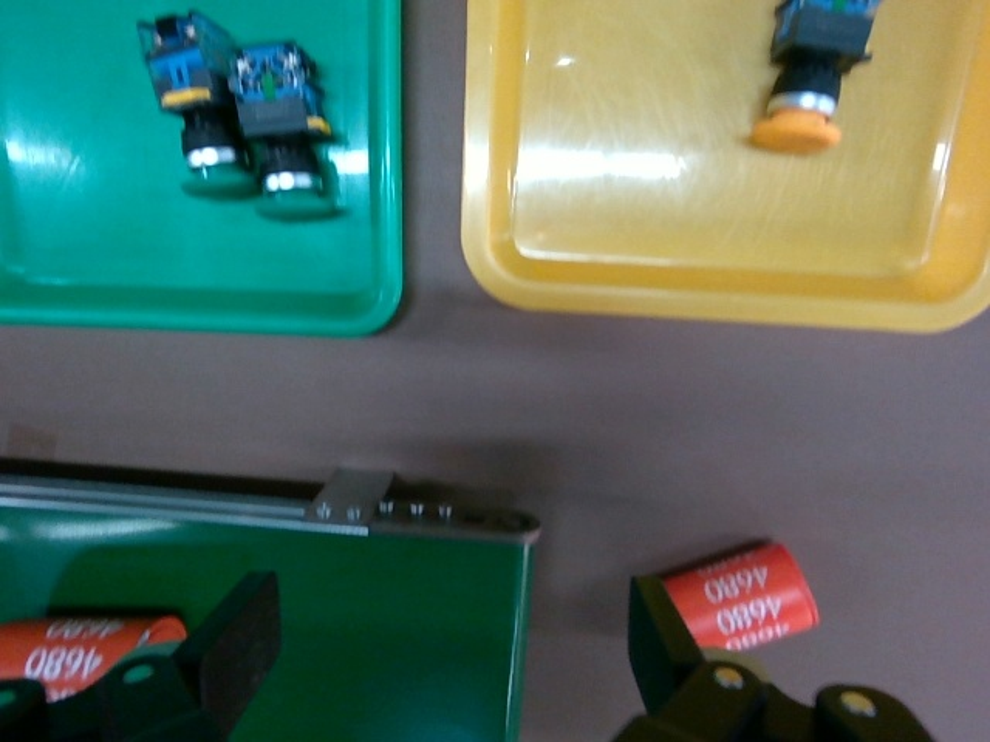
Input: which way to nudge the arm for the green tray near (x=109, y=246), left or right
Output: left
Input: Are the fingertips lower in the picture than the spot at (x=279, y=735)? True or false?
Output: false
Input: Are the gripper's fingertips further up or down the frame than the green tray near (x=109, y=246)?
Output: down
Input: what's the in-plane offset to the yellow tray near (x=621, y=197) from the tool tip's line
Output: 0.075 m right; 0.133 m up
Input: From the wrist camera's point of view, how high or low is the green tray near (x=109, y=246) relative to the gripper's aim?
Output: 0.110 m up
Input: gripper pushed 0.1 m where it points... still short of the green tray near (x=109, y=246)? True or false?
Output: true
